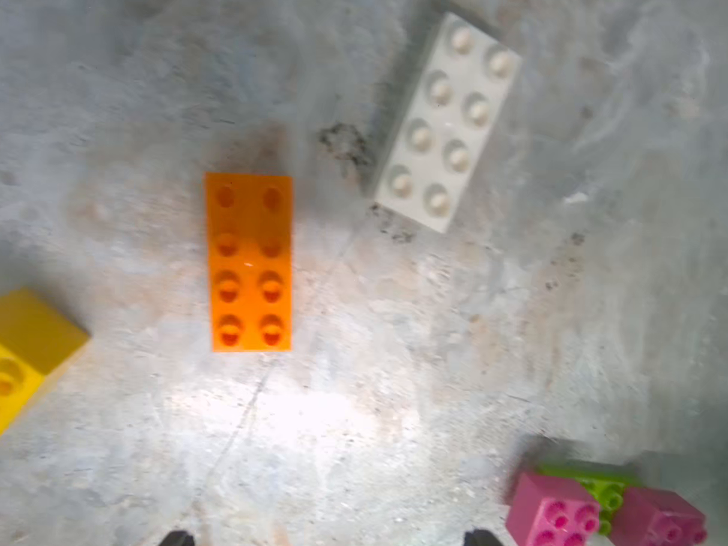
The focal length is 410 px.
Which way must the pink square lego brick at x=553, y=517 move to reach the orange brick at x=249, y=202, left or right? left
If the pink square lego brick at x=553, y=517 were pushed to the yellow brick at x=5, y=347, would it move closer to the viewer or farther from the viewer? closer
With respect to the orange brick at x=249, y=202, is the yellow brick at x=5, y=347 on the right or the left as seen in the photo? left
Is the orange brick at x=249, y=202 too wide for the robot's fingers, which open to 6 cm? Answer yes or no. no
Up or down: where is the orange brick at x=249, y=202 in the image relative to the pink square lego brick at x=553, y=517? up
If the robot picked up the yellow brick at x=5, y=347 and carried it over to the orange brick at x=249, y=202, would it move up or down in the image? up
